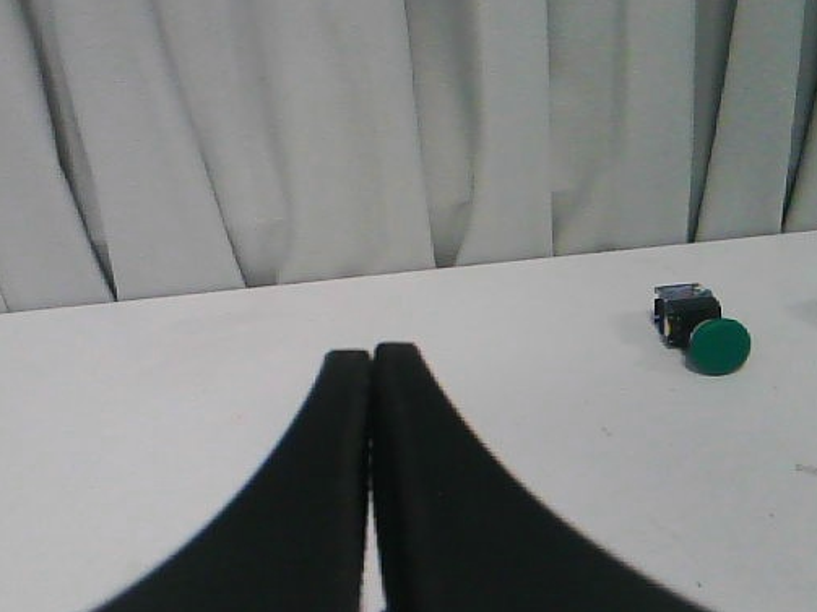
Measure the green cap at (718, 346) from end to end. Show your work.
Physical size ≈ 3.6 cm
Edge pixels: (689, 346), (749, 346)
Apparent size = 749 − 689 = 60 px
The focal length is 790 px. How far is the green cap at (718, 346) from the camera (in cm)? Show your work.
Distance = focal length × physical size / apparent size = 790 × 3.6 / 60 = 47.4 cm
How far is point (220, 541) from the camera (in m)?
0.07
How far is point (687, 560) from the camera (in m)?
0.37
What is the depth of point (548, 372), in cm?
53.2
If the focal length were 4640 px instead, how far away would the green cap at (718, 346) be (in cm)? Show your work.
Distance = focal length × physical size / apparent size = 4640 × 3.6 / 60 = 278.4 cm
